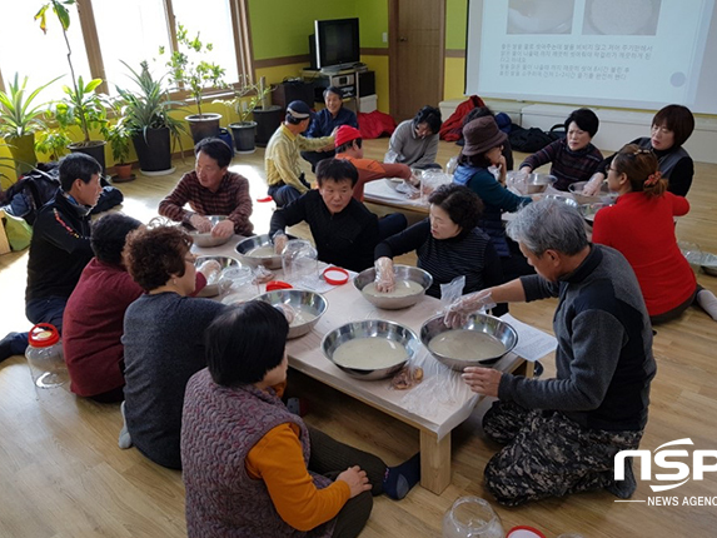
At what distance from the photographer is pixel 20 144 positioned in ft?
16.8

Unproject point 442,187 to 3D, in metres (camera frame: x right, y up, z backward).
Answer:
(0.34, 0.33, -2.37)

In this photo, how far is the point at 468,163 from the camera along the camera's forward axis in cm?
296

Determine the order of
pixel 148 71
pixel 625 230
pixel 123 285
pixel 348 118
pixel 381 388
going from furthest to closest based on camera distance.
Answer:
pixel 148 71
pixel 348 118
pixel 625 230
pixel 123 285
pixel 381 388

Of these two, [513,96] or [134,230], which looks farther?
[513,96]

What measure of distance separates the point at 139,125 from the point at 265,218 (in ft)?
7.29

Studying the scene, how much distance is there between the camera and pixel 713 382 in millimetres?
2487

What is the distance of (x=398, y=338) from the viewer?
202 centimetres

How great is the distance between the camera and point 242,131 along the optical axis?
681cm

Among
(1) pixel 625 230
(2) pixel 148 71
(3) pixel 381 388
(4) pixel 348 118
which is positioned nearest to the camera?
(3) pixel 381 388

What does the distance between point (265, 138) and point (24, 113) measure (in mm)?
2745

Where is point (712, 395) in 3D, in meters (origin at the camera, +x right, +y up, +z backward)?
(1.47, -0.53, -2.40)

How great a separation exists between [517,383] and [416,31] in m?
7.00

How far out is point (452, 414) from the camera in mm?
1701

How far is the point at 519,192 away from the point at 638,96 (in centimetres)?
379

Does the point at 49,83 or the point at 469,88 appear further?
the point at 469,88

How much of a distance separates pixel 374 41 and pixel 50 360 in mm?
6755

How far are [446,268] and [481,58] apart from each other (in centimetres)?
560

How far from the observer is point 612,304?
1550 millimetres

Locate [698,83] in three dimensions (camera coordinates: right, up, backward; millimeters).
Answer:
(3447, 1882, -5861)

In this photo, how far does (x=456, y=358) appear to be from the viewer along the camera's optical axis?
1.86m

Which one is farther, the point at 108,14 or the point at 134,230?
the point at 108,14

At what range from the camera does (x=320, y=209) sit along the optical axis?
281 cm
